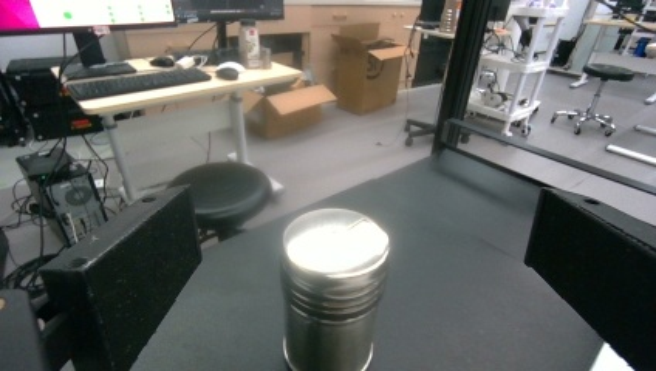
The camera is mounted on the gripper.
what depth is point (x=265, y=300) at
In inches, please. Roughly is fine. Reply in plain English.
Point (x=265, y=300) lies at roughly 8 inches from the camera.

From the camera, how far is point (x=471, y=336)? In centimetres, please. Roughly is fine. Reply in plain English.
In this image, the depth of point (x=471, y=336) is roughly 18 centimetres.

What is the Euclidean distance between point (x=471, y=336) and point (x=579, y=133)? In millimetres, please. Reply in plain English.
From point (x=471, y=336) to point (x=579, y=133) it is 3171 millimetres.

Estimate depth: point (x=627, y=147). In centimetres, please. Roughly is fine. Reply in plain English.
The estimated depth of point (x=627, y=147) from the camera is 246 centimetres.

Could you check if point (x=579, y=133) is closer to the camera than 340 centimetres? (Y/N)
Y

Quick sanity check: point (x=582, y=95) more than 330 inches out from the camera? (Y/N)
N

